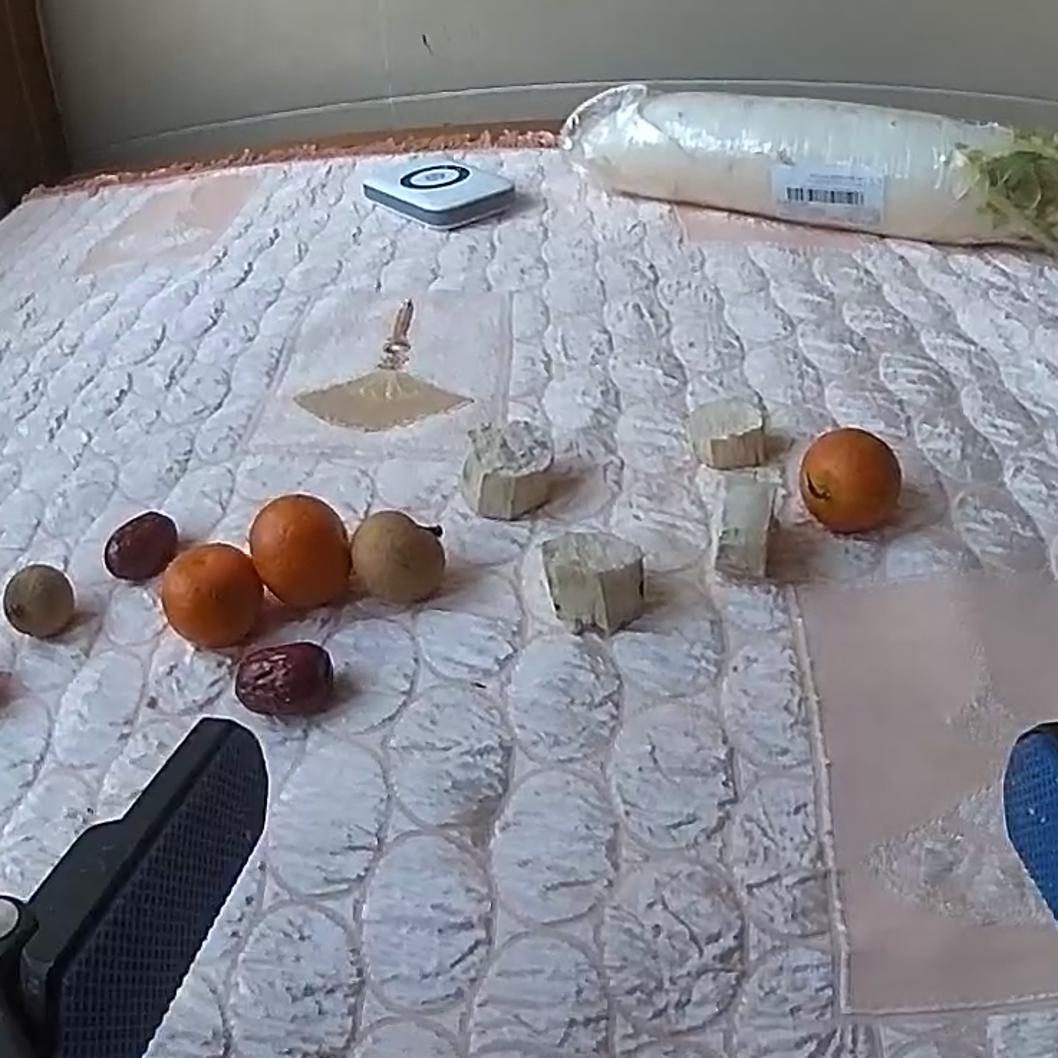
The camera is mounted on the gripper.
Q: I'm curious how wide the orange at (x=847, y=480) is. (in mm)
A: 32
Q: Need depth of the orange at (x=847, y=480) from the camera. (in mm)
A: 267
